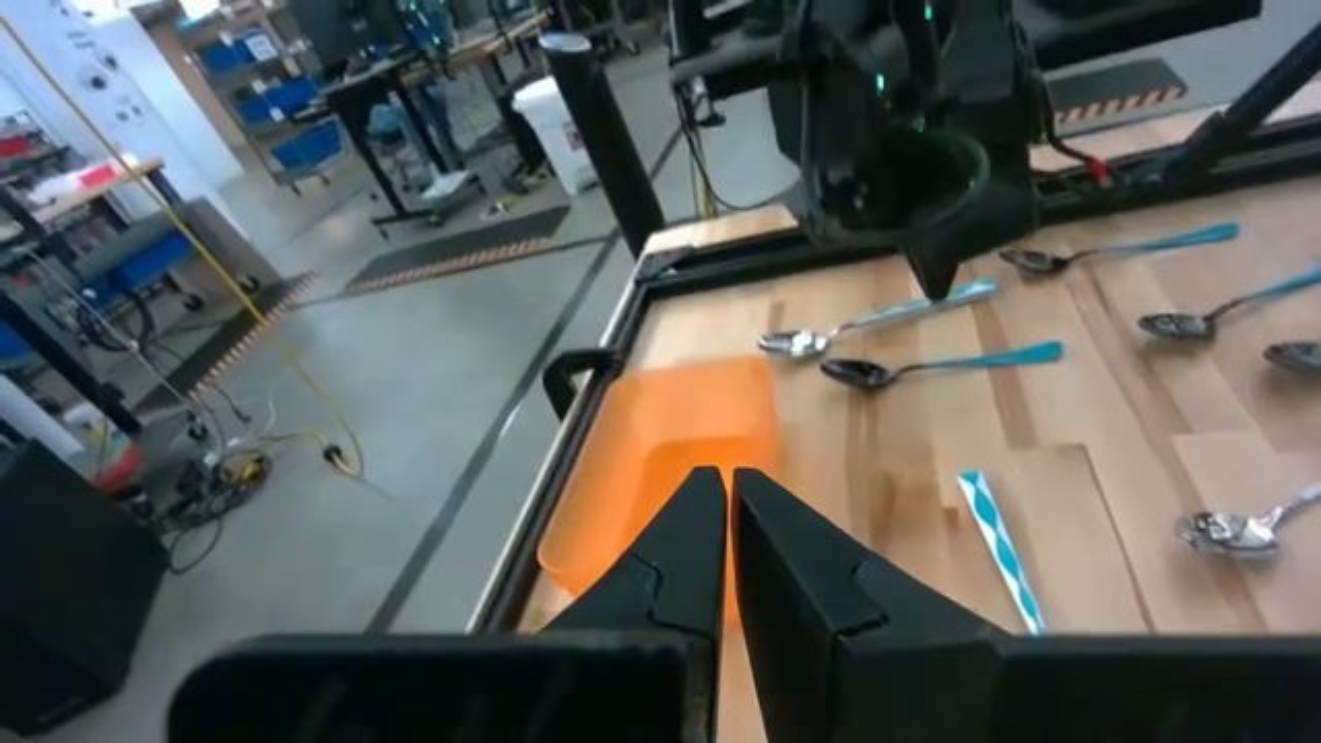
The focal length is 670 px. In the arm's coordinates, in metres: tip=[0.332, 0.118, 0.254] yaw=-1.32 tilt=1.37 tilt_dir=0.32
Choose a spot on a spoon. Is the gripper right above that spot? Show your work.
Spoon: pixel (855, 372)
Going straight down, the gripper lands: below the image
Gap right in the image ≈ 0.061 m
Gap up in the image ≈ 0.361 m
Image right, in the arm's axes = (cos(yaw), sin(yaw)) = (cos(-1.32), sin(-1.32)) = (0.248, -0.969)
Image up, in the arm's axes = (-sin(yaw), cos(yaw)) = (0.969, 0.248)
Move = gap right × image right + gap up × image up = 0.061 × (0.248, -0.969) + 0.361 × (0.969, 0.248) = (0.365, 0.030) m
Target = tip + move = (0.332, 0.118) + (0.365, 0.030) = (0.697, 0.148) m
Distance to move = √(0.365² + 0.030²) = 0.366 m
Lined up (within 0.02 m)? 0.366 ≥ 0.02, so no
